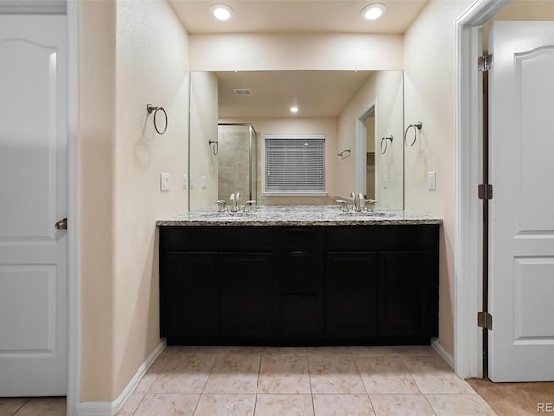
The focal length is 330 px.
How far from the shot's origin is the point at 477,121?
183 centimetres

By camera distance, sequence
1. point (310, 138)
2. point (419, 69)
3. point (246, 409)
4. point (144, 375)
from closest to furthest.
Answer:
point (246, 409) < point (144, 375) < point (419, 69) < point (310, 138)

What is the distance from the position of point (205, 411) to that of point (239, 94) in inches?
91.6

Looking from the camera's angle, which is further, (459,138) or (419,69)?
(419,69)

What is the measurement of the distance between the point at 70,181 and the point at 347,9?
217 centimetres

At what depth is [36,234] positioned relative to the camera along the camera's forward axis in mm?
1724

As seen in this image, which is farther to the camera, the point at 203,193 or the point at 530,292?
the point at 203,193

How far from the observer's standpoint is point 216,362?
6.87ft

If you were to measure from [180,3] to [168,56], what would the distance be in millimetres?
403

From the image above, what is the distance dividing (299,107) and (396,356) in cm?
209

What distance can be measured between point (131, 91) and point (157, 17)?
27.3 inches

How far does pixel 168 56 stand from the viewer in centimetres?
233

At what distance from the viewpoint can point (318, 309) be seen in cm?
221

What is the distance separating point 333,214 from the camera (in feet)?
8.65

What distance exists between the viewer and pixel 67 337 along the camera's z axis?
65.1 inches

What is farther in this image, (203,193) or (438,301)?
(203,193)

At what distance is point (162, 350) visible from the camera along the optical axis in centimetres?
226

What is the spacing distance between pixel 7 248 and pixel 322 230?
1755 millimetres

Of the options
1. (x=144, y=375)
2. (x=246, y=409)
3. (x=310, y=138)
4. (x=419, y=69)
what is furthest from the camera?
(x=310, y=138)

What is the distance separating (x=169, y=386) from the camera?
186cm

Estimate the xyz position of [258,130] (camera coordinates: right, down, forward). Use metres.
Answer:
(-0.16, -0.68, 2.88)

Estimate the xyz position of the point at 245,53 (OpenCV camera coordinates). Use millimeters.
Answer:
(-266, -1308, 2777)

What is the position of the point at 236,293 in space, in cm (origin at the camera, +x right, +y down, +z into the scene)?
(-27, 58, 223)
